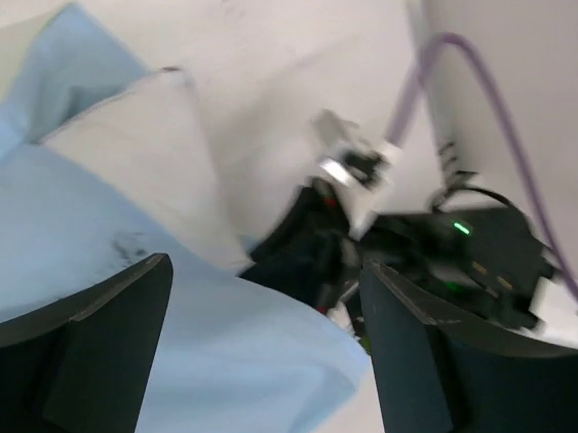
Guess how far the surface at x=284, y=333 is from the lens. 0.25 m
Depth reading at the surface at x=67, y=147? 0.29 m
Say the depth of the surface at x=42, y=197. 0.28 m
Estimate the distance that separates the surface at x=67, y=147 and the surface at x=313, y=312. 0.21 m
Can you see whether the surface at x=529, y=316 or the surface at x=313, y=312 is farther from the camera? The surface at x=529, y=316
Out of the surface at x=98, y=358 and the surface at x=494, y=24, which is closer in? The surface at x=98, y=358
